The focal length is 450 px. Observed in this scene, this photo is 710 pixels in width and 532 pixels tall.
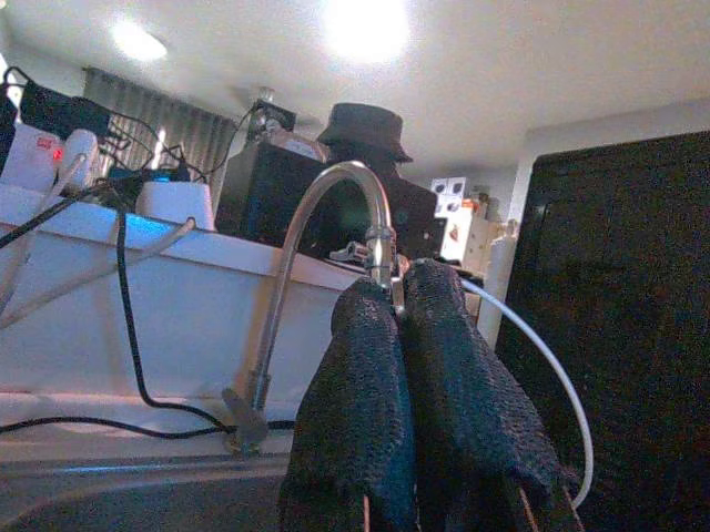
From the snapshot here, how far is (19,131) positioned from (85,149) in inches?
2.86

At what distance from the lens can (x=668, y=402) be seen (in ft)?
1.43

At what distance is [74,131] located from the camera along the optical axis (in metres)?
0.44

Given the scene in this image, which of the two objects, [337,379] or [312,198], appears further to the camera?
[312,198]

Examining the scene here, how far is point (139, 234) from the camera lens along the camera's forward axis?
450 millimetres

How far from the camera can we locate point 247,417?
0.47 metres

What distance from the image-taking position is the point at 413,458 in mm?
61

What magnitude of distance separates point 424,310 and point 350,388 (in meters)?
0.02

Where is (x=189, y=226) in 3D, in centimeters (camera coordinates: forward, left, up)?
(45.2, 16.9, 4.3)

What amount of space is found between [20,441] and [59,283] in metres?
0.15

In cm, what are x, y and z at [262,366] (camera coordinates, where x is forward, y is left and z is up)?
(50.5, 10.6, -10.8)

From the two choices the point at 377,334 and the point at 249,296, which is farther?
the point at 249,296

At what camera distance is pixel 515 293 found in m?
0.60

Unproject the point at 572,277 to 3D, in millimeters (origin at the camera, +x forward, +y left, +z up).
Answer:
(533, -256, -9)

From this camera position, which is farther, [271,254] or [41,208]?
[271,254]

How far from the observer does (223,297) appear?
0.52 metres

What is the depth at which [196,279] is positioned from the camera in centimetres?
50.3

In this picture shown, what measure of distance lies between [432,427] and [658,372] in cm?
48.7

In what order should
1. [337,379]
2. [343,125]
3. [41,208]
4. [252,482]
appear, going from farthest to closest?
[343,125] → [252,482] → [41,208] → [337,379]

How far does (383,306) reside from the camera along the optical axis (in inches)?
3.47

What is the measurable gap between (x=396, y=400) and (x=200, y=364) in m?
0.49

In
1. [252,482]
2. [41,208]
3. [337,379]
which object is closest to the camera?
[337,379]

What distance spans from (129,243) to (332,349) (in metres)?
0.44
